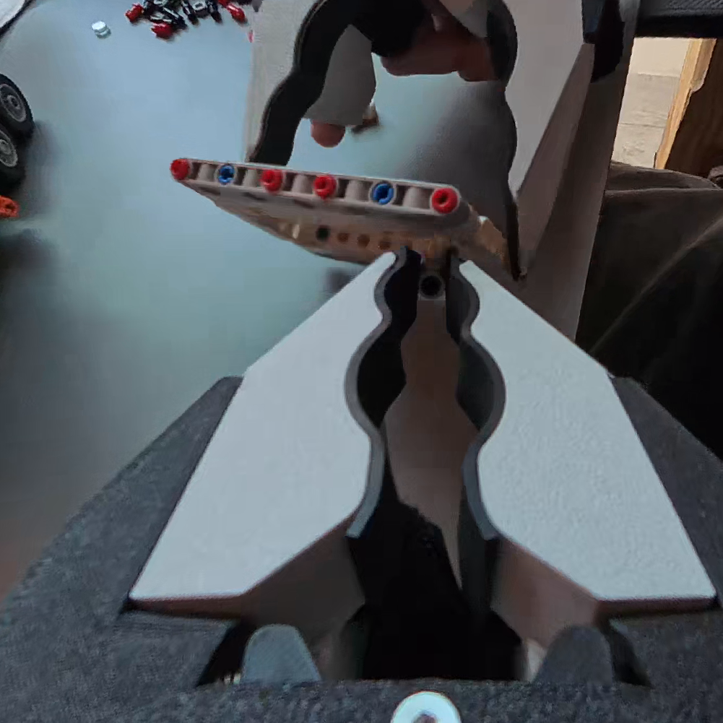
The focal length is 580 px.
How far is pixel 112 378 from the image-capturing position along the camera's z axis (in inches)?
9.18

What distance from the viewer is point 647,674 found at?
5.6 centimetres

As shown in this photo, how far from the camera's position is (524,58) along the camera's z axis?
150 millimetres

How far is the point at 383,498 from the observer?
78mm

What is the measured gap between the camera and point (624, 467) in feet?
0.25

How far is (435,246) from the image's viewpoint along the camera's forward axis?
139mm

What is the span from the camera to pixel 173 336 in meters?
0.24

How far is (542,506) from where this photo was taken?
0.07 meters
